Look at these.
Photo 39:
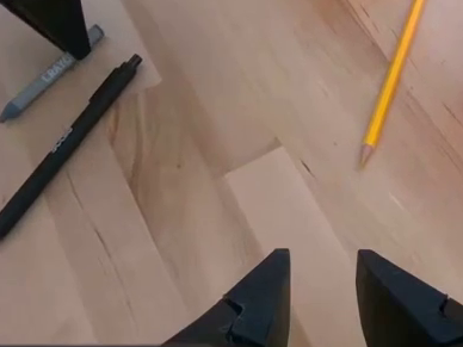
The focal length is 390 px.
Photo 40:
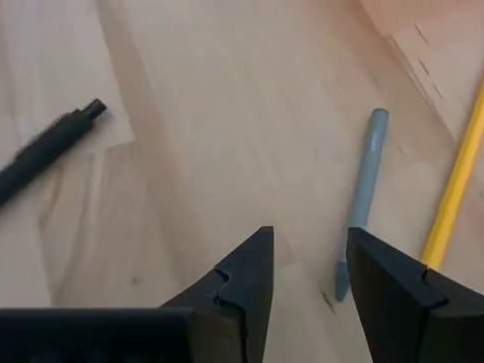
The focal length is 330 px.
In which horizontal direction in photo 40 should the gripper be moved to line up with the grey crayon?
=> right
